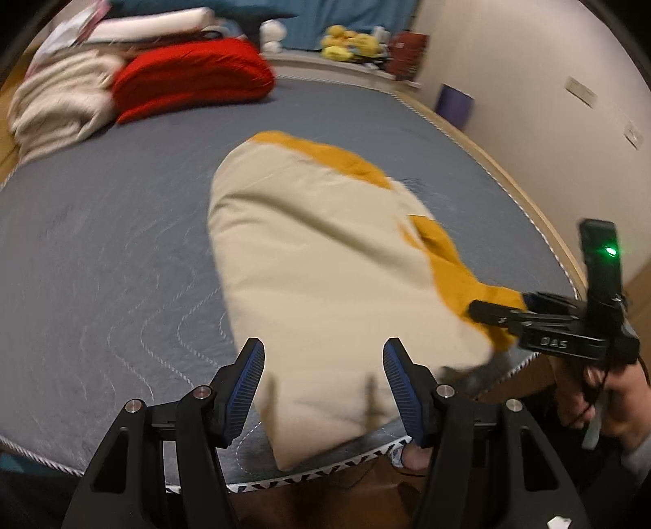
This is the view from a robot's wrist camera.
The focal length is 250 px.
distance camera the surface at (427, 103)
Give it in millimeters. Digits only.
1169
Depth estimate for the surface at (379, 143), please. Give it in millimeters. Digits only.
626
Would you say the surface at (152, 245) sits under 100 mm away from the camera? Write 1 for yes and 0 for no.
0
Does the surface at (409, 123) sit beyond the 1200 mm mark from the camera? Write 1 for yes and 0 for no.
0
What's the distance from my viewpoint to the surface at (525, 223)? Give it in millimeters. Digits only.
595
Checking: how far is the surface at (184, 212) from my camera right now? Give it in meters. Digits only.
0.315
